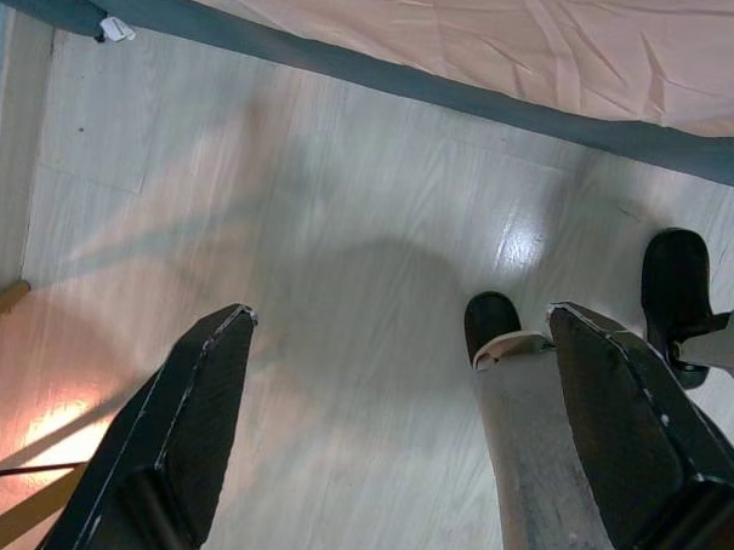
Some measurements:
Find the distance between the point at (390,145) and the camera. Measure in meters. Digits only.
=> 0.617
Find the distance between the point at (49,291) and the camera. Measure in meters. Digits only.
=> 0.731
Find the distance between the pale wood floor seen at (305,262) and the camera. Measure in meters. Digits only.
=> 0.655
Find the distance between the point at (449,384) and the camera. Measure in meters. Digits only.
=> 0.655
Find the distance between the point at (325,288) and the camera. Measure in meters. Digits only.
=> 0.657
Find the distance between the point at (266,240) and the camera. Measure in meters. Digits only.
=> 0.659
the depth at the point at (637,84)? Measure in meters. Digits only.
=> 0.318
